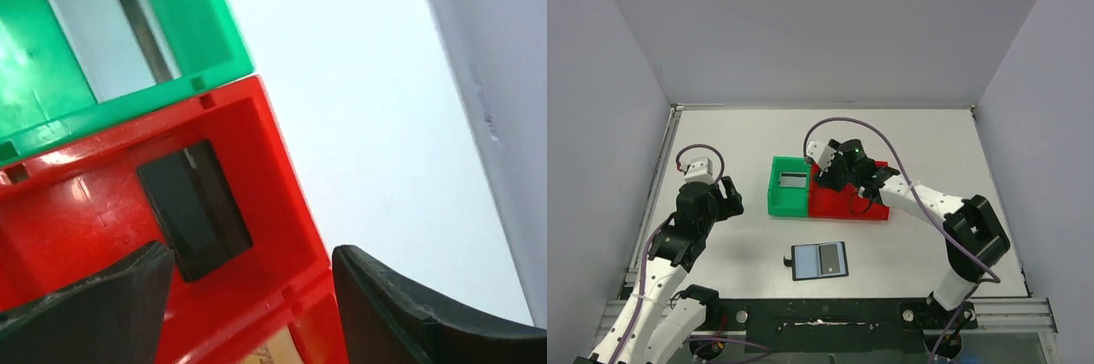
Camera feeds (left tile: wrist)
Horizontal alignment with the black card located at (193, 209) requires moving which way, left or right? left
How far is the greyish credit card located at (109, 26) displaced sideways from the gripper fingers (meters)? 0.089 m to the left
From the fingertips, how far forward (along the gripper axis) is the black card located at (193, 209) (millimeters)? 83 mm
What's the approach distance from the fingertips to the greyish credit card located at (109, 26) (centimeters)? 15.0 cm
